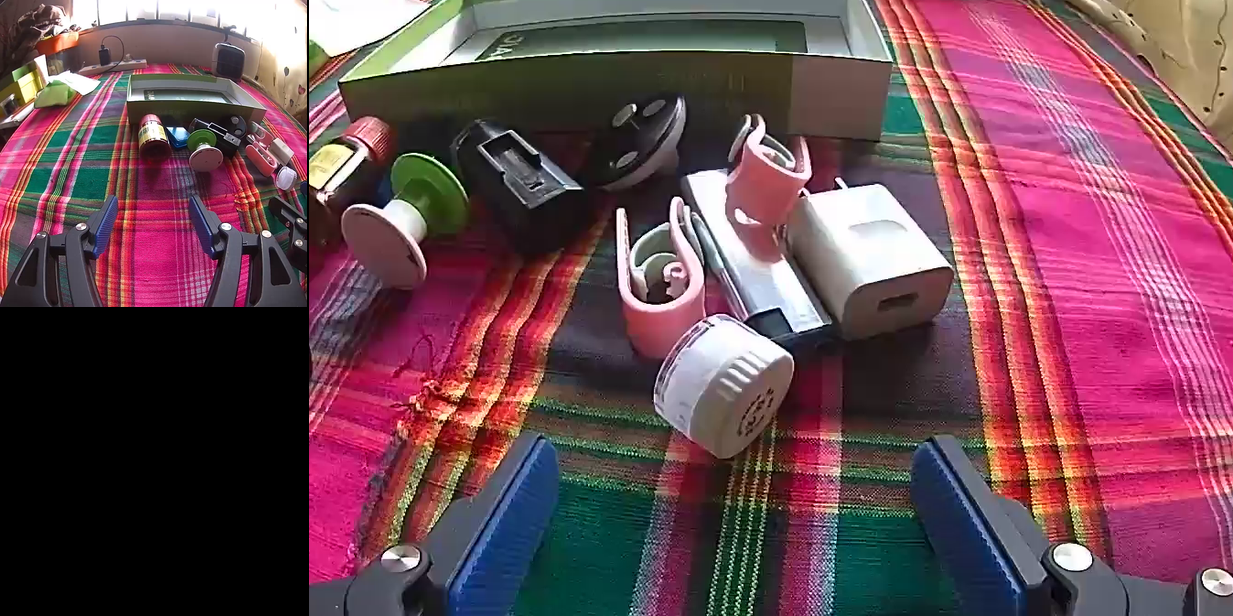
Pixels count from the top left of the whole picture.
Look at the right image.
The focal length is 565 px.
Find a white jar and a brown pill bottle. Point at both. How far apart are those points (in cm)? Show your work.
White jar: pixel (722, 374), depth ≈ 10.9 cm
Brown pill bottle: pixel (319, 196), depth ≈ 15.5 cm
Difference in the image plane ≈ 14.9 cm
Depth difference = 15.5 - 10.9 = 4.6 cm
Straight-line distance = √(difference in the image plane² + depth difference²) = √(14.9² + 4.6²) = 15.6 cm
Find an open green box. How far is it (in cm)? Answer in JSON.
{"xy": [589, 86], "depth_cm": 20.2}
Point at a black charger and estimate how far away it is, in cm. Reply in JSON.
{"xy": [529, 186], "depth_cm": 16.3}
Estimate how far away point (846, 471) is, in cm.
12.1
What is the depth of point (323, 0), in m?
0.331
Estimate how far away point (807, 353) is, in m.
0.139
